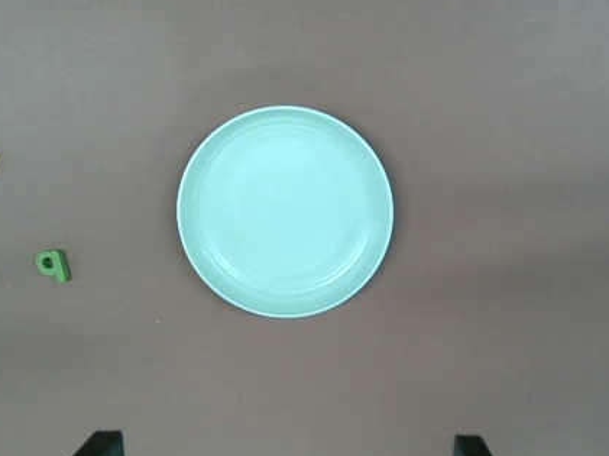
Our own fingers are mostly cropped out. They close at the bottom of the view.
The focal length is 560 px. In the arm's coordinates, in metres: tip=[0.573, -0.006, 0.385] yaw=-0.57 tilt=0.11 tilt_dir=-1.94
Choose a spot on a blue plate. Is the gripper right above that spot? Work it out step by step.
Blue plate: at (284, 206)
Spot straight below the gripper: (306, 219)
Error right in the image ~ -0.021 m
Error up in the image ~ 0.013 m
Image right, in the arm's axes = (cos(yaw), sin(yaw)) = (cos(-0.57), sin(-0.57)) = (0.842, -0.540)
Image up, in the arm's axes = (-sin(yaw), cos(yaw)) = (0.540, 0.842)
Move = error right * image right + error up * image up = -0.021 * (0.842, -0.540) + 0.013 * (0.540, 0.842) = (-0.011, 0.022) m
Target = tip + move = (0.573, -0.006) + (-0.011, 0.022) = (0.562, 0.016) m
Distance to move = sqrt((-0.011)**2 + 0.022**2) = 0.025 m
Lined up (within 0.02 m)? 0.025 >= 0.02, so no
